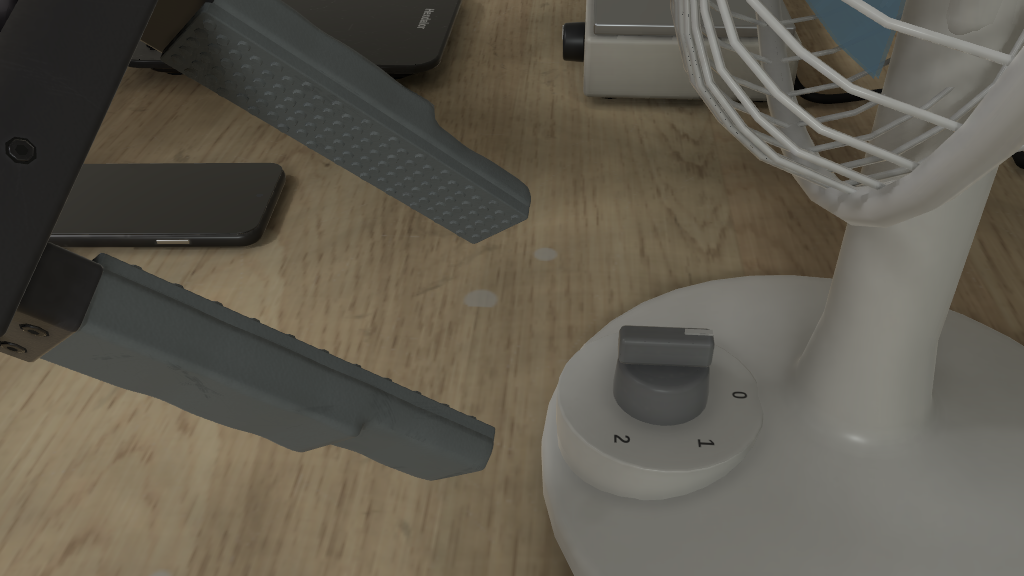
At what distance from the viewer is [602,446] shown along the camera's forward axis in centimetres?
28.3

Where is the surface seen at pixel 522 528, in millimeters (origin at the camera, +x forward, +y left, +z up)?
(303, -4, -82)

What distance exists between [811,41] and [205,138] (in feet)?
1.402

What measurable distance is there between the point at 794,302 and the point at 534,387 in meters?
0.111

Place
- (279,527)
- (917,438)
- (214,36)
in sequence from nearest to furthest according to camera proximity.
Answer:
(214,36), (917,438), (279,527)

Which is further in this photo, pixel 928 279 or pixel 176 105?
pixel 176 105

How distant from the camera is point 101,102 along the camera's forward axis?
15.8 centimetres

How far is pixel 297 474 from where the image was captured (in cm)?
32.3

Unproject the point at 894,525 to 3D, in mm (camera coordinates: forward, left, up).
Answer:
(263, -113, -70)

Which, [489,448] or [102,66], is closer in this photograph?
[102,66]

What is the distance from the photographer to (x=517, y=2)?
28.42 inches

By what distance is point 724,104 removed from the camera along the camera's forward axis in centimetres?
17.9

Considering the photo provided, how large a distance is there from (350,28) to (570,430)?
431 mm

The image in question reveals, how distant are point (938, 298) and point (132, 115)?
0.489m

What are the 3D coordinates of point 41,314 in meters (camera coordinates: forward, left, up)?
(0.151, 0.080, -0.004)

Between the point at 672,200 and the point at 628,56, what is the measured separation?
11.9 cm

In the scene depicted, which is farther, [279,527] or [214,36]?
[279,527]

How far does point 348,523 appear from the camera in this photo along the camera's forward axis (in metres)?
0.306

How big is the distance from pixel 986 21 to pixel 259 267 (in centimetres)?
32.5

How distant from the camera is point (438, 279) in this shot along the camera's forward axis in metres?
0.418

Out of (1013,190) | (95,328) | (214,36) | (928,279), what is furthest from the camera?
(1013,190)

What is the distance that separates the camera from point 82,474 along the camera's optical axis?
12.78 inches

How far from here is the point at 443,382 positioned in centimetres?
36.2
